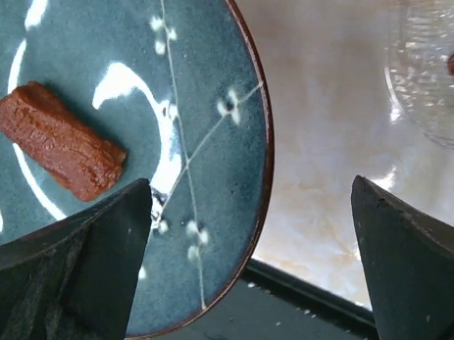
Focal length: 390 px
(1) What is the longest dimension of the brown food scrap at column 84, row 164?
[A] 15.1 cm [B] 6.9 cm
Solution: B
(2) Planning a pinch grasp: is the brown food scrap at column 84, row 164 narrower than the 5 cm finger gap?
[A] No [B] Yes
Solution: B
